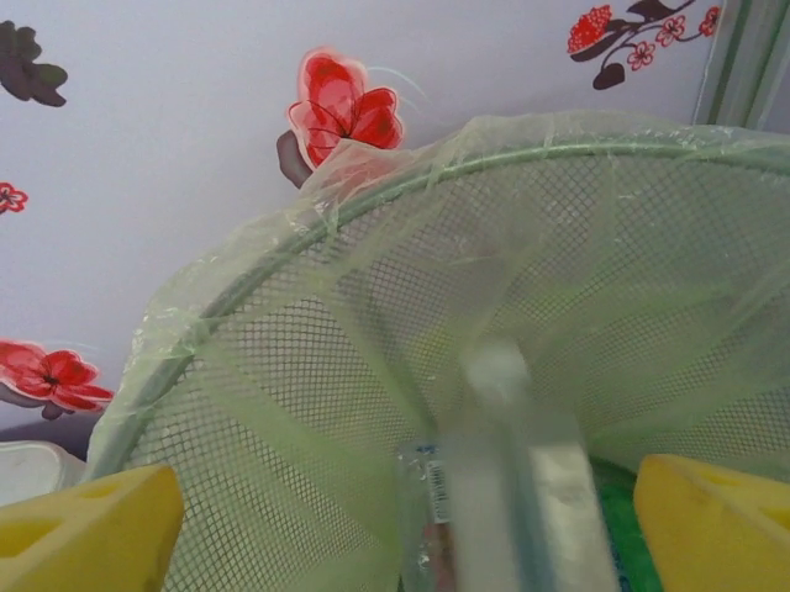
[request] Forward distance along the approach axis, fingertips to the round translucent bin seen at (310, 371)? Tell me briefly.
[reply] 0.095 m more.
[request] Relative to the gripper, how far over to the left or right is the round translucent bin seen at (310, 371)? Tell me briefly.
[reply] Best guess: 0.037 m left.
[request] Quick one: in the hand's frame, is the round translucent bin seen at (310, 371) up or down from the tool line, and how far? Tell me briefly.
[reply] You'd move 0.037 m down.
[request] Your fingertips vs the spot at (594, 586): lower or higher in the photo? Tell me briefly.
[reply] In the photo, the fingertips appear higher than the spot at (594, 586).
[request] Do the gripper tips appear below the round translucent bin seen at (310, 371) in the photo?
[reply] Yes.
